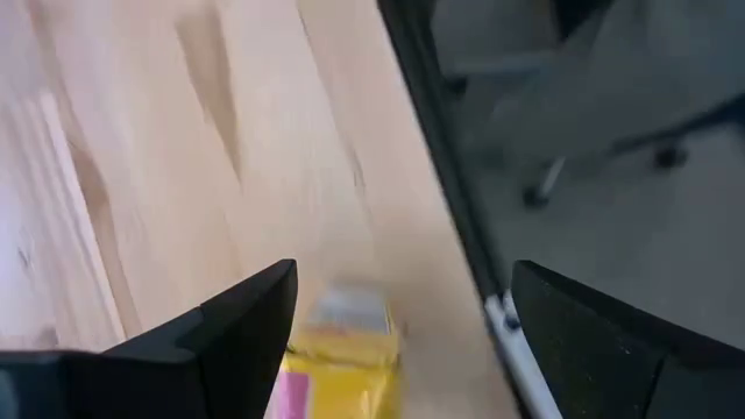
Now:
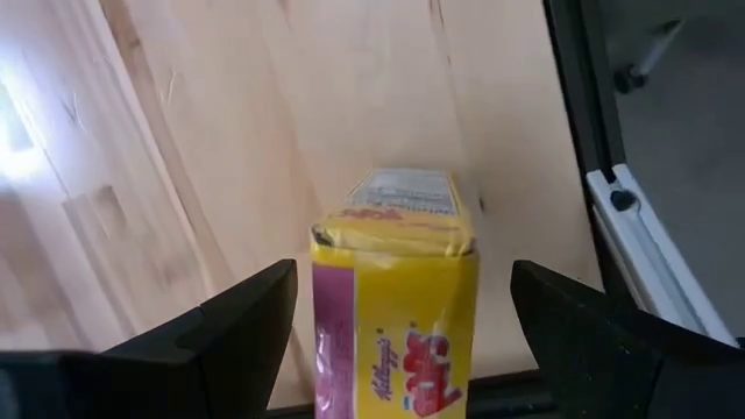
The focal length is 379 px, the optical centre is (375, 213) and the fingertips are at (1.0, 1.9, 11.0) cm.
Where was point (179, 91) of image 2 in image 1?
[141, 239]
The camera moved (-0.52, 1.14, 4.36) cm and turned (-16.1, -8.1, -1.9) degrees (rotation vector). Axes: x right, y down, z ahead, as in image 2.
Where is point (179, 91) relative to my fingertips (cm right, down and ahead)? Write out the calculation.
Match in image 1: (141, 239)
Lens distortion: small, but the parallax is too slight for a reliable depth
Depth by eye ≈ 22.0 cm
Right of the camera ≈ -11.5 cm
Down from the camera ≈ -7.2 cm
Offset = (right, down, depth) - fingertips = (-11.5, -7.2, 22.0) - (1.0, 1.9, 11.0) = (-12.5, -9.1, 11.0) cm
If I closed now, would that point be between the fingertips? no
